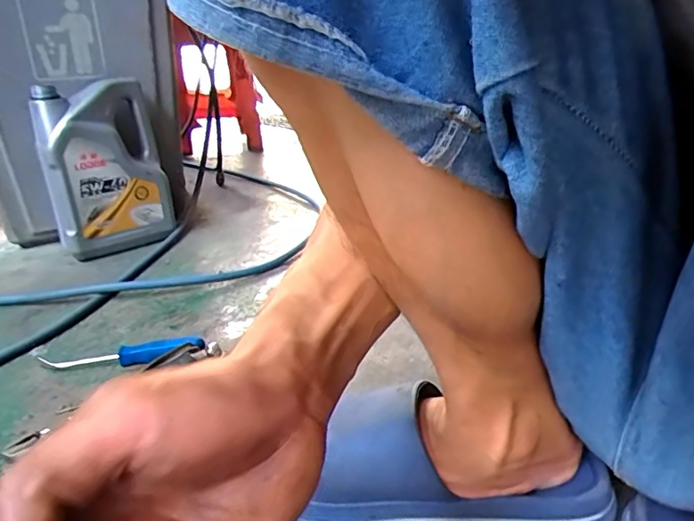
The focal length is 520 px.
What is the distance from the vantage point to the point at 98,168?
90.3cm

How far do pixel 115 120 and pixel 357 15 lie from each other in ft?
2.815

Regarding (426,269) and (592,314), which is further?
(592,314)

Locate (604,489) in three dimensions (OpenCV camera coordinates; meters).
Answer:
(0.193, 0.171, 0.390)

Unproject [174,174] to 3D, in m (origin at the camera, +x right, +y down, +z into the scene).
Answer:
(-0.357, -0.178, 1.066)

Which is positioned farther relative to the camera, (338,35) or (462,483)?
(462,483)

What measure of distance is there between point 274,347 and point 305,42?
125 mm

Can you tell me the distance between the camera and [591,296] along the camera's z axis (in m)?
0.243

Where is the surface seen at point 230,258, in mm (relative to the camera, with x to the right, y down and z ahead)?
(-210, -4, 929)

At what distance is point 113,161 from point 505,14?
2.916 feet

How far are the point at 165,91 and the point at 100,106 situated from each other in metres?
0.156

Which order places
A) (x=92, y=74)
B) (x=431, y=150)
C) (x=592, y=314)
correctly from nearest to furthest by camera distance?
(x=431, y=150) → (x=592, y=314) → (x=92, y=74)

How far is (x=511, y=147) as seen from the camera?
0.180m

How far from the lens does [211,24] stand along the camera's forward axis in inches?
6.14

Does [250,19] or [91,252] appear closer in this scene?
[250,19]

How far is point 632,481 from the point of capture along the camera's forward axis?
31.7 cm

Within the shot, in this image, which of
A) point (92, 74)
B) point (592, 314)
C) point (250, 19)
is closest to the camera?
point (250, 19)

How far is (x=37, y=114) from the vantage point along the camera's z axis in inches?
32.72

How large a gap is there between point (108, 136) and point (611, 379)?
86.9 centimetres

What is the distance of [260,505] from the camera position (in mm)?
199

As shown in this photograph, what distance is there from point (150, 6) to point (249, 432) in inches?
38.32

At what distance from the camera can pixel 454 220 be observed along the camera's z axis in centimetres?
20.5

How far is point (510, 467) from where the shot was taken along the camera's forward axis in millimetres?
361
